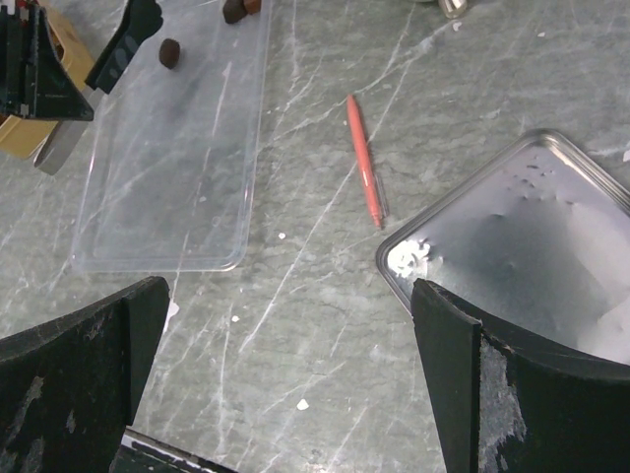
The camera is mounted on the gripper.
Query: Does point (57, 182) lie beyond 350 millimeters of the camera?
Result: yes
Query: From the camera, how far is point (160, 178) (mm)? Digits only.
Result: 509
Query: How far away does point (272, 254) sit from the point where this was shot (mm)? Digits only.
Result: 428
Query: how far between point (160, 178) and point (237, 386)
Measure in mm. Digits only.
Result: 261
